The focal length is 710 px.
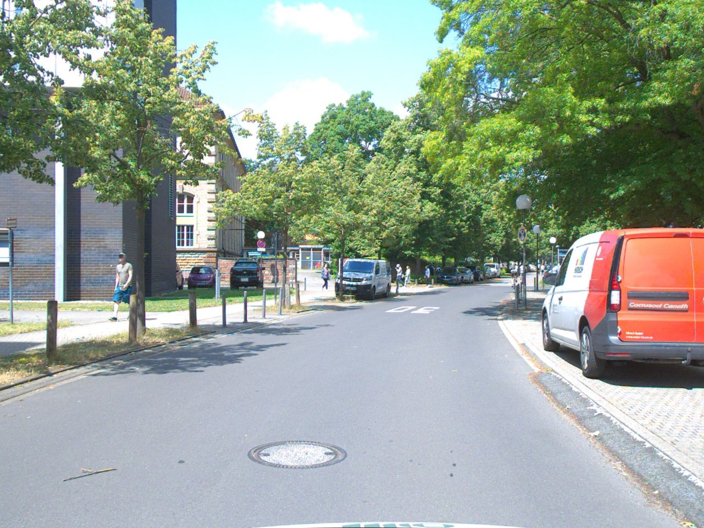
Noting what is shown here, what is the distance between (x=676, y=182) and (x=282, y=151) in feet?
40.3

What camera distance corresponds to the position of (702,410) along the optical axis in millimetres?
6763

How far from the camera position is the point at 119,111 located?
14.4 metres

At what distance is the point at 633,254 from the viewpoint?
26.8 feet

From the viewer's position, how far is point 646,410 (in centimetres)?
677

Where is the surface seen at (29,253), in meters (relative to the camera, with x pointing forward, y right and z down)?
(27.06, -12.21, -0.38)

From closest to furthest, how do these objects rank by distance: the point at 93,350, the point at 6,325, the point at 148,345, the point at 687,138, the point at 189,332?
the point at 93,350 < the point at 148,345 < the point at 189,332 < the point at 6,325 < the point at 687,138

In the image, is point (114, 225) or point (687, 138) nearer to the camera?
point (687, 138)

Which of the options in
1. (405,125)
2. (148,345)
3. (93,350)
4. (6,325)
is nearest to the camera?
(93,350)

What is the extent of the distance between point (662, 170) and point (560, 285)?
9987 mm

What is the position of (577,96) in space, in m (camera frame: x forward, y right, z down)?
(21.07, 6.71, -4.76)

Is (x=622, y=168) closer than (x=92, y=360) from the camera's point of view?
No

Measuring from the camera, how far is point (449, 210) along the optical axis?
189 ft

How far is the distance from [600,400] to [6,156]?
7997 mm

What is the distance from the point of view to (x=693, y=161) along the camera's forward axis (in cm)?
1944

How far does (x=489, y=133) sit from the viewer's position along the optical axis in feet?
61.3

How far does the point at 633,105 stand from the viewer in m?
18.0

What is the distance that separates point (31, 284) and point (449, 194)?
3725 cm

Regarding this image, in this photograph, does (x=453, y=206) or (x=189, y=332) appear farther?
(x=453, y=206)

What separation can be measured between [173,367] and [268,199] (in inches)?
550

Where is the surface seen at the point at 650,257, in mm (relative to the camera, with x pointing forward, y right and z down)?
(8136, 3440, -72)

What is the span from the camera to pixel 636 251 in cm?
781

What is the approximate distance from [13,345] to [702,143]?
18.4 m
